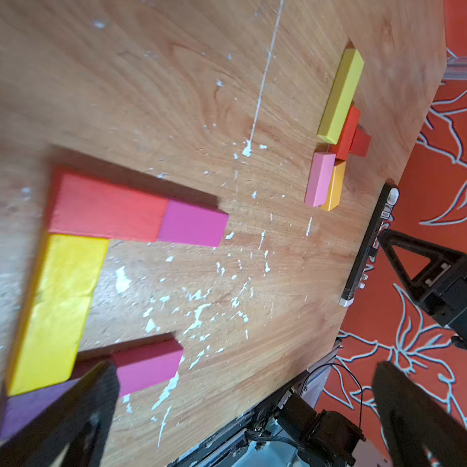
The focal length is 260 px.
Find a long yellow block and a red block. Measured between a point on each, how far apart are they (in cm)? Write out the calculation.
Long yellow block: pixel (72, 257), depth ≈ 14.1 cm
Red block: pixel (103, 209), depth ≈ 14.3 cm
Difference across the image ≈ 2.8 cm
Depth difference = 14.3 − 14.1 = 0.2 cm
Distance = √(difference across the image² + depth difference²) = √(2.8² + 0.2²) = 2.8 cm
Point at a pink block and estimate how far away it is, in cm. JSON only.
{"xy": [323, 159], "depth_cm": 30.3}
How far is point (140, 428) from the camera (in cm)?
24.7
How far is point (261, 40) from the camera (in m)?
0.200
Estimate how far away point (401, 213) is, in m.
0.699
